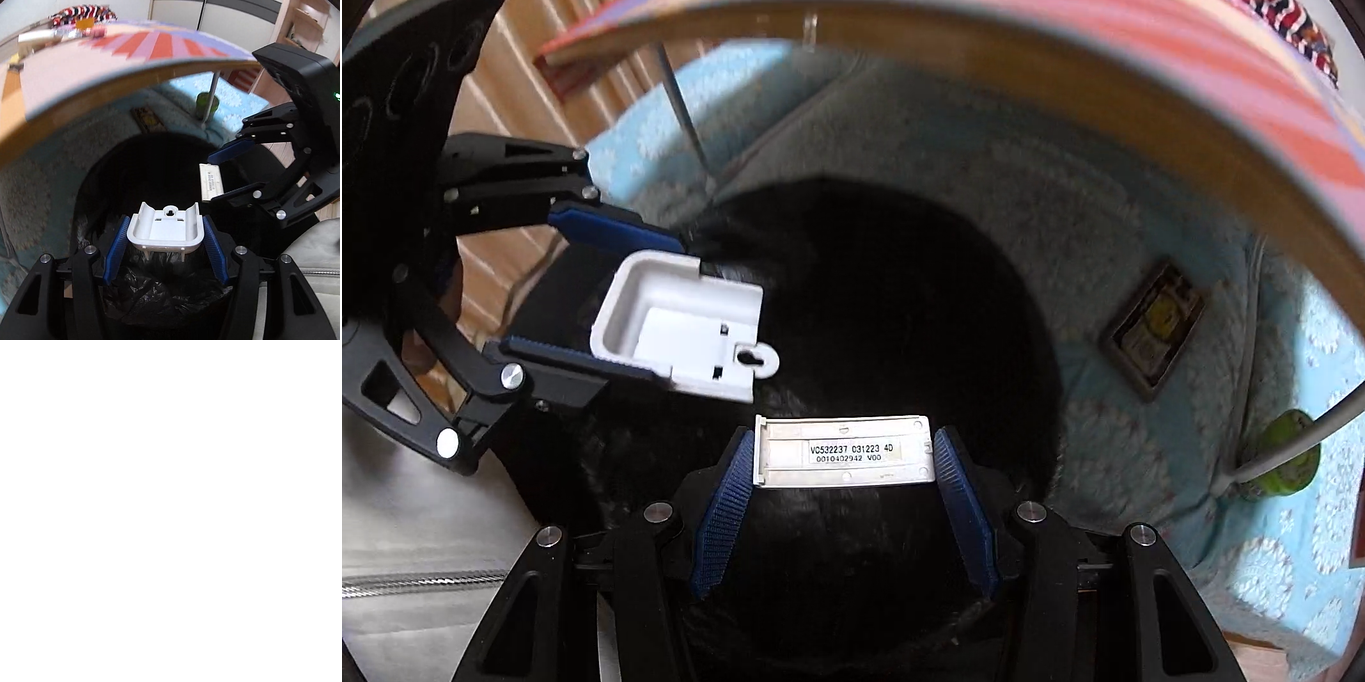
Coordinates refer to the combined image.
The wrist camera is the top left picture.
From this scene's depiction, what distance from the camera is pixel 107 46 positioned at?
0.137 meters

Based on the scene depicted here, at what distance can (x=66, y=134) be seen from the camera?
0.363 metres

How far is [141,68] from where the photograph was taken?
0.097 m

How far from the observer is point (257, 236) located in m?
0.183

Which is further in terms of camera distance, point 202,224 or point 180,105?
point 180,105

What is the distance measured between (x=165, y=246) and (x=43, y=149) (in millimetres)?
424

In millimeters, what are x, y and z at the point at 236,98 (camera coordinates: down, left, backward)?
(-344, -315, -667)

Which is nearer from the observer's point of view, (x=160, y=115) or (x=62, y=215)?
(x=62, y=215)

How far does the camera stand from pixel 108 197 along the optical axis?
0.176 metres

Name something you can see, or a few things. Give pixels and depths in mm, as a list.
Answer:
- white plastic housing (165, 230): 128 mm
- black-lined trash bin (161, 293): 122 mm

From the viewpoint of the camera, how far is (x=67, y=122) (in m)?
0.081

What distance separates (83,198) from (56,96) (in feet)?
0.356

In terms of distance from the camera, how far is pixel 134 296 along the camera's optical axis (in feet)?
0.351

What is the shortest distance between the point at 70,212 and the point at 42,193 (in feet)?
0.298

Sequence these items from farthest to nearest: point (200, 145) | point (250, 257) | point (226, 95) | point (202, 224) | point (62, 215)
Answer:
point (226, 95)
point (62, 215)
point (200, 145)
point (202, 224)
point (250, 257)

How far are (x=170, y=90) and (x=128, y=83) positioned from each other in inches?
21.33

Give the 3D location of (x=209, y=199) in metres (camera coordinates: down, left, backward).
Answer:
(0.030, -0.039, -0.156)

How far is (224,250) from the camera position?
7.6cm
